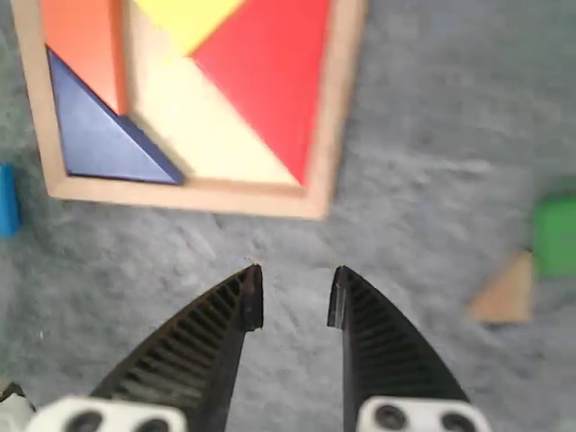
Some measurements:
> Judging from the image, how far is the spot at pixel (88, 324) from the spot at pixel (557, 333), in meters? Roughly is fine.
Roughly 0.26 m.
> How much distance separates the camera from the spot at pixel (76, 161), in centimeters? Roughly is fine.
About 17 cm from the camera.
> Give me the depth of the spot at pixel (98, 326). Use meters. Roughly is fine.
0.22 m or so.
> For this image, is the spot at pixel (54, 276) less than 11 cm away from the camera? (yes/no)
no
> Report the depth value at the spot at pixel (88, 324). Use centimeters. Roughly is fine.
22 cm, roughly.
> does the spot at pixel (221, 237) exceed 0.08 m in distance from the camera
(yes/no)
yes
